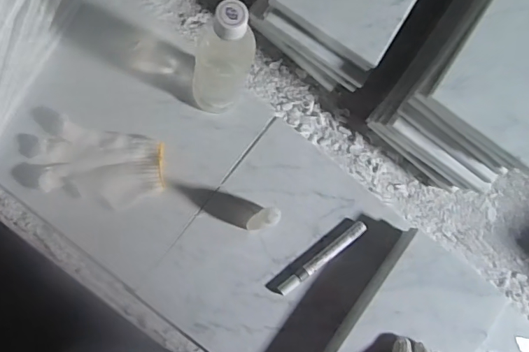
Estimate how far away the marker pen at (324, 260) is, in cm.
59.5
